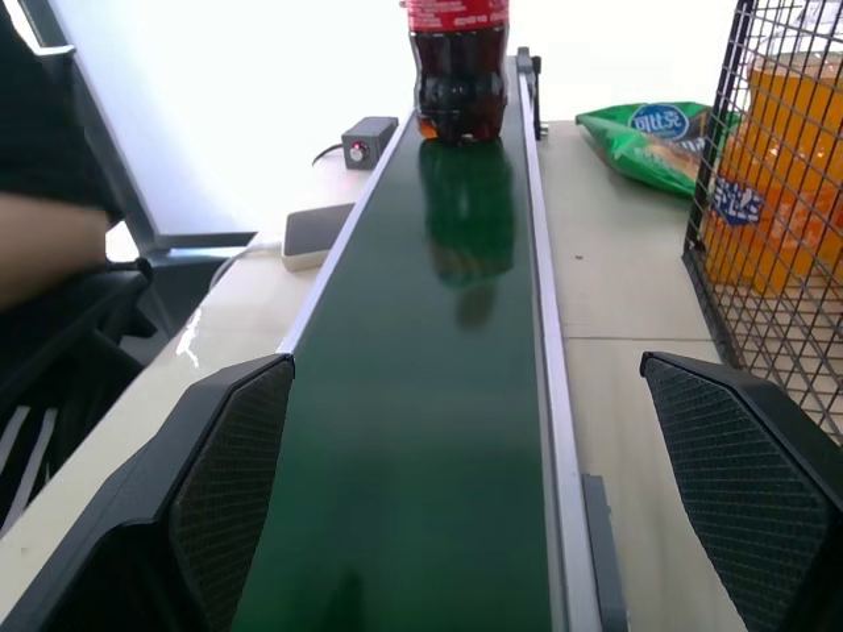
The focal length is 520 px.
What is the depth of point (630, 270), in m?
0.333
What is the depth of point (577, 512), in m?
0.122
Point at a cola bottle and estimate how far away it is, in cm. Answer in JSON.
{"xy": [456, 65], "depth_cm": 32.9}
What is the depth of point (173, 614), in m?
0.060
